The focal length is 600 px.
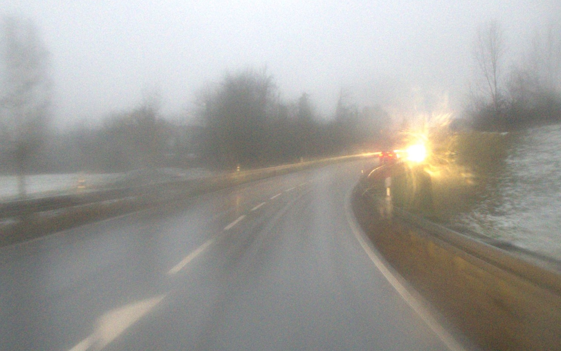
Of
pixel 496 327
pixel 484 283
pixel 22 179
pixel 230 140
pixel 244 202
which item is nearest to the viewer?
pixel 496 327

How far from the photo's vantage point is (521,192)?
2404cm

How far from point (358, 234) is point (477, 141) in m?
21.6

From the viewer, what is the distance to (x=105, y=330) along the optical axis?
5.87m

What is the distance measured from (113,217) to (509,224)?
47.9ft

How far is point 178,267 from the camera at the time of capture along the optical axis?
9.39 metres

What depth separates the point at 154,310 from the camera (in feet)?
22.0

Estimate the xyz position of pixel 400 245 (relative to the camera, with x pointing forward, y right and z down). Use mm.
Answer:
(13338, 2648, 1471)

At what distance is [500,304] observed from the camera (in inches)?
291

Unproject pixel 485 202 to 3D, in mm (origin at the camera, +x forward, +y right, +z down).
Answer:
(24822, 8461, 1067)

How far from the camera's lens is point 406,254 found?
11.5 metres

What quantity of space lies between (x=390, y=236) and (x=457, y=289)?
611 cm

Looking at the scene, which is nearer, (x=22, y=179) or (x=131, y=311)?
(x=131, y=311)

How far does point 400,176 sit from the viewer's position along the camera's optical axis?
586 inches

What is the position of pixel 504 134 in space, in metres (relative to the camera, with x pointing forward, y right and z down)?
(29.93, 11.15, -1.95)

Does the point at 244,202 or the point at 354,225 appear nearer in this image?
the point at 354,225

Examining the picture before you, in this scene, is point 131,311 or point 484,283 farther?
point 484,283

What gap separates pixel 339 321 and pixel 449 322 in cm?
125

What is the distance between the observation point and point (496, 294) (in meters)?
8.12

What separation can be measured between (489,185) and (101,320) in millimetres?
22298

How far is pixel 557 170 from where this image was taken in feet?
79.4

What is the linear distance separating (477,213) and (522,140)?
499 centimetres

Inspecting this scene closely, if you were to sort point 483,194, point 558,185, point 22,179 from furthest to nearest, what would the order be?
point 483,194
point 558,185
point 22,179
